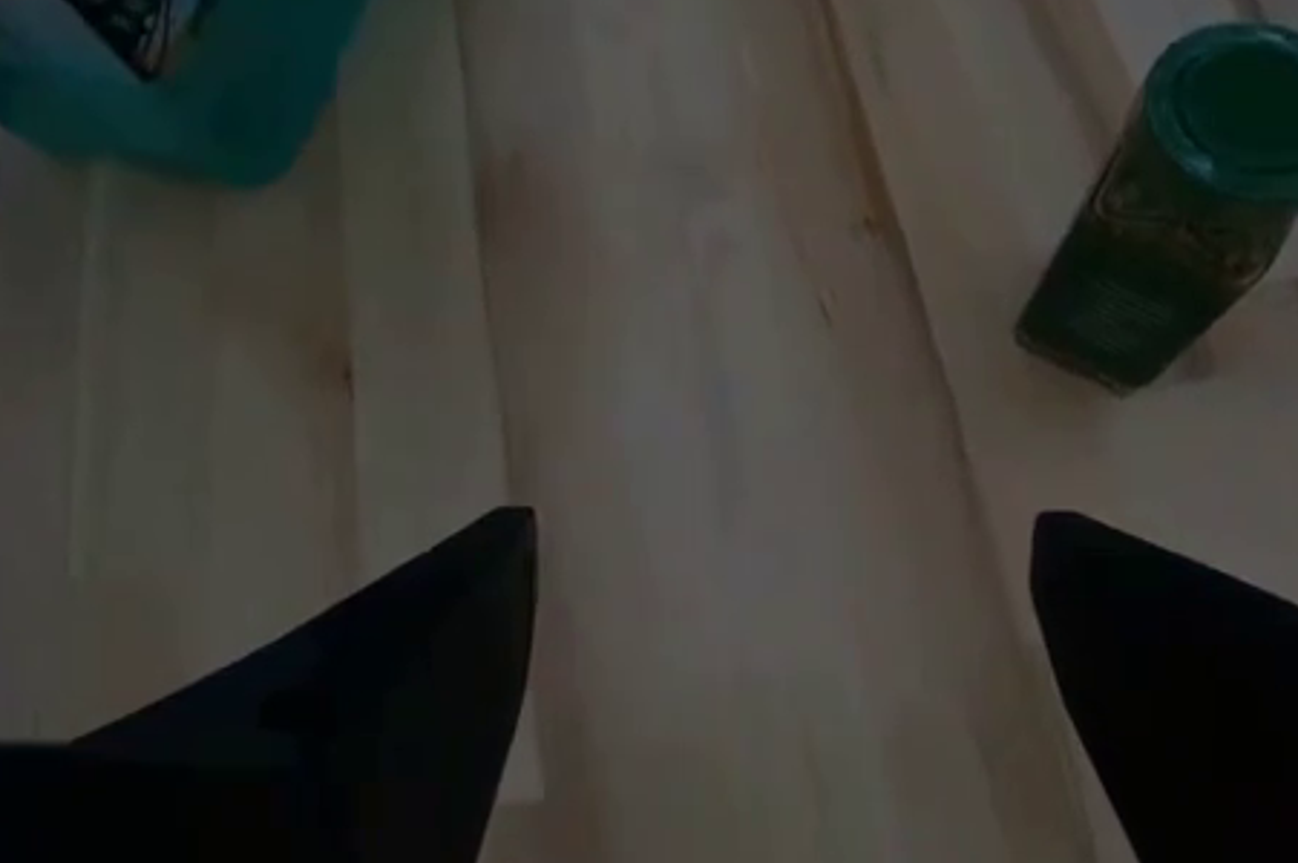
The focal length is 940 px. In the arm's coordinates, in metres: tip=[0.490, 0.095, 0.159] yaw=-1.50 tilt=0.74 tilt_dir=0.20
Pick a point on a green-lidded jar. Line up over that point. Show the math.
Green-lidded jar: pixel (1244, 136)
Going straight down, the gripper lands at: (819, 666)
Error right in the image ≈ 0.093 m
Error up in the image ≈ 0.096 m
Image right, in the arm's axes = (cos(yaw), sin(yaw)) = (cos(-1.50), sin(-1.50)) = (0.071, -0.997)
Image up, in the arm's axes = (-sin(yaw), cos(yaw)) = (0.997, 0.071)
Move = error right · image right + error up · image up = 0.093 · (0.071, -0.997) + 0.096 · (0.997, 0.071) = (0.102, -0.086) m
Target = tip + move = (0.490, 0.095) + (0.102, -0.086) = (0.592, 0.009) m
Distance to move = √(0.102² + (-0.086)²) = 0.133 m
Lined up already (within 0.02 m)? 0.133 ≥ 0.02, so no
